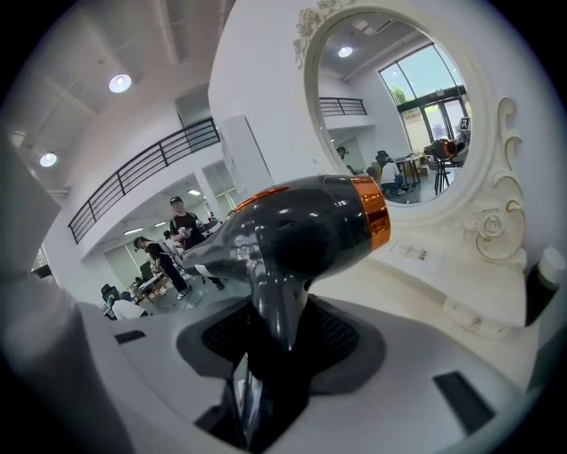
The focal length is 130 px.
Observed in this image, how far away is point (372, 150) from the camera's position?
32.8 centimetres

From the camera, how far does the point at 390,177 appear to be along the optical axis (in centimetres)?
32.0

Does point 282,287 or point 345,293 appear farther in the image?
point 345,293

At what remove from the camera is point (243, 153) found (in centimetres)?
108.2

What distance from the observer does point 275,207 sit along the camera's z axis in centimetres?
9.3

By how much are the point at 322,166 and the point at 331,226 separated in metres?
0.506

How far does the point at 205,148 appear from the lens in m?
2.818

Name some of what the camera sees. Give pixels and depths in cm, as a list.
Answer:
- hair dryer [301, 231]: 8.5 cm

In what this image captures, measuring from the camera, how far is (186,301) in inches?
84.30

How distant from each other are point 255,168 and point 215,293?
2103 mm

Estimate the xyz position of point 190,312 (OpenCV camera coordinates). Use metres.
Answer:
(-0.055, 0.049, 0.063)

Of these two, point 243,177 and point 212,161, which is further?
point 212,161

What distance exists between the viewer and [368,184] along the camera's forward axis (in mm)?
85

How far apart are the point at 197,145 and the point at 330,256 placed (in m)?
4.178

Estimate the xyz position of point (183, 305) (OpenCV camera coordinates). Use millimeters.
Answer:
(-1916, 1447, 2053)

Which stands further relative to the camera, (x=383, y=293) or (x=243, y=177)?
(x=243, y=177)

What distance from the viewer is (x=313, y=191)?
92mm

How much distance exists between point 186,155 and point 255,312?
408.6 centimetres
